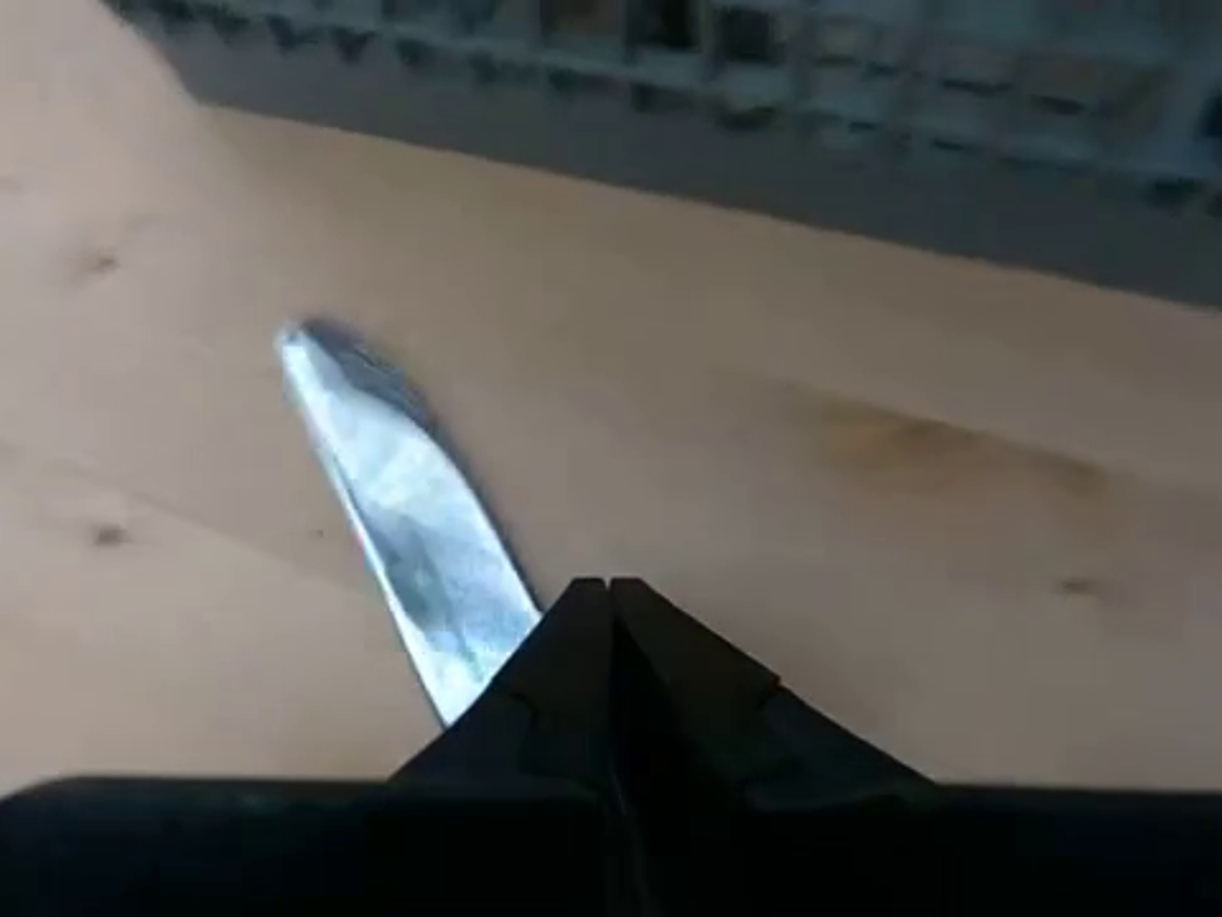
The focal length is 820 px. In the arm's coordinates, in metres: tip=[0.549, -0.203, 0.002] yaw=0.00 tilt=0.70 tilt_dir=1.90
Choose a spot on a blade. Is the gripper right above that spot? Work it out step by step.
Blade: pixel (434, 546)
Where the gripper would land: (614, 605)
Error right in the image ≈ -0.026 m
Error up in the image ≈ 0.009 m
Image right, in the arm's axes = (cos(yaw), sin(yaw)) = (cos(0.00), sin(0.00)) = (1.000, 0.000)
Image up, in the arm's axes = (-sin(yaw), cos(yaw)) = (0.000, 1.000)
Move = error right * image right + error up * image up = -0.026 * (1.000, 0.000) + 0.009 * (0.000, 1.000) = (-0.026, 0.009) m
Target = tip + move = (0.549, -0.203) + (-0.026, 0.009) = (0.523, -0.194) m
Distance to move = sqrt((-0.026)^2 + 0.009^2) = 0.028 m
Lined up (within 0.02 m)? 0.028 >= 0.02, so no
